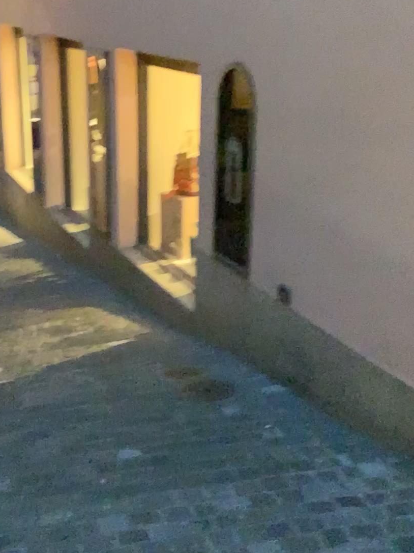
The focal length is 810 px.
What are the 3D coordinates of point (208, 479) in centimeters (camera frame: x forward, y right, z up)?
(295, 1, -73)

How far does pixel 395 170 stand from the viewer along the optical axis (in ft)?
9.96

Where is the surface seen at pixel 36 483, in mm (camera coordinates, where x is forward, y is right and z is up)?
(2968, -612, -743)

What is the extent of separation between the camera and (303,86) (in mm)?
3577

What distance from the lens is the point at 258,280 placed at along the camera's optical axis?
4.27 m

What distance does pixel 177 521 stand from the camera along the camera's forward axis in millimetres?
2647

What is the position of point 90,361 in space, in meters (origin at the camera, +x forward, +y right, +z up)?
(4.37, -0.62, -0.45)

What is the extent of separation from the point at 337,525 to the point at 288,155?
5.99ft

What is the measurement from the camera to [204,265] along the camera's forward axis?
4849 millimetres

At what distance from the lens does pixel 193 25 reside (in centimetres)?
473

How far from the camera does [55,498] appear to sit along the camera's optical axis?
284 centimetres

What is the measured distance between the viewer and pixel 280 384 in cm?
396

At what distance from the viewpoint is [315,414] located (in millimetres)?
3539
